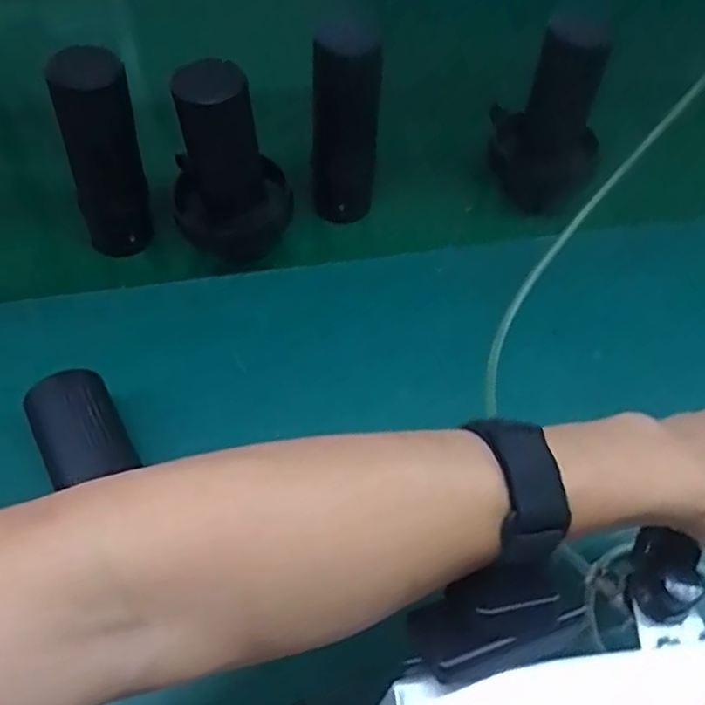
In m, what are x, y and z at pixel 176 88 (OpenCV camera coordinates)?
(-0.125, -0.188, 0.492)

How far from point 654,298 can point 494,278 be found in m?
0.138

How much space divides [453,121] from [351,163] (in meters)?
0.587

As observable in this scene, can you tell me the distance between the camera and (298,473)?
0.238 meters

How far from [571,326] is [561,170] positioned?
0.167 m

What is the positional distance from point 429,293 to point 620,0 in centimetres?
89.3

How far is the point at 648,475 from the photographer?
11.05 inches

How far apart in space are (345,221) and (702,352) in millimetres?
333

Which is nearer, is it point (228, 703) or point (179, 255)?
point (228, 703)

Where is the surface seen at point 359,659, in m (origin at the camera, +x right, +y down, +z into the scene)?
(0.004, 0.181, 0.409)

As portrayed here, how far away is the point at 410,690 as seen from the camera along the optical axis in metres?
0.285

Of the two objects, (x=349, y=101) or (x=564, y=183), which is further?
(x=564, y=183)

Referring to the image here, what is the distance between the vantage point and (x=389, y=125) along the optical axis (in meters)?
1.010

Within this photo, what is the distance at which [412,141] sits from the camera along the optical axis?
105.9 cm

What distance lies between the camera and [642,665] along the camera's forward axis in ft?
0.993

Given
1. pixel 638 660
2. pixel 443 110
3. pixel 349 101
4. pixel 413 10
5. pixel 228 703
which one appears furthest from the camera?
pixel 443 110

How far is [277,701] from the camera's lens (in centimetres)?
40.2

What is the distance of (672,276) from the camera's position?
59.6cm

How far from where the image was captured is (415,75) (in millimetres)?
998

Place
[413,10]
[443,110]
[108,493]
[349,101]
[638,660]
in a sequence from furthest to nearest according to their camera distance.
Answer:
[443,110] → [413,10] → [349,101] → [638,660] → [108,493]

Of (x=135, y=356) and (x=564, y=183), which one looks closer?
(x=135, y=356)

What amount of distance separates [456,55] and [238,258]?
0.628m

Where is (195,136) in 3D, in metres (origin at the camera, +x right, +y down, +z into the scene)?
(-0.122, -0.169, 0.541)
